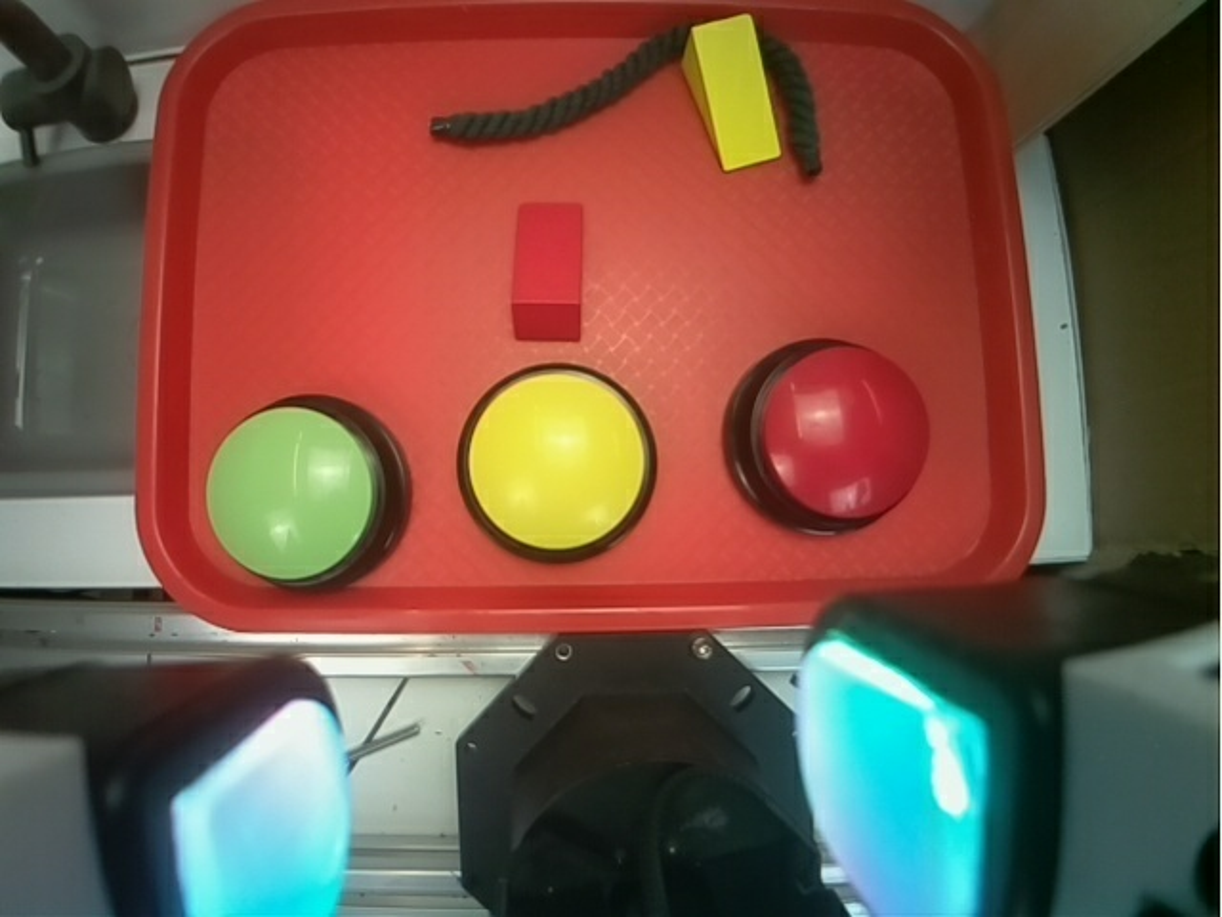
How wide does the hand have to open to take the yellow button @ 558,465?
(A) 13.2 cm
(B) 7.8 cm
(B) 7.8 cm
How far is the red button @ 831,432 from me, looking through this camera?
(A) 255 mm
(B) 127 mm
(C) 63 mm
(A) 255 mm
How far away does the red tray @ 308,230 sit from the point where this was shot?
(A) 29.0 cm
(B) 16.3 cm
(A) 29.0 cm
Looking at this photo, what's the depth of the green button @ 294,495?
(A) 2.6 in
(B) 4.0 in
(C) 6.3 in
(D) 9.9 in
(D) 9.9 in
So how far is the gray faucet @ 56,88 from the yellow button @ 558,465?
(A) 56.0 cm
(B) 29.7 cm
(B) 29.7 cm
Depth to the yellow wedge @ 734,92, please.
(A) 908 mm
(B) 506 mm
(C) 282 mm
(C) 282 mm
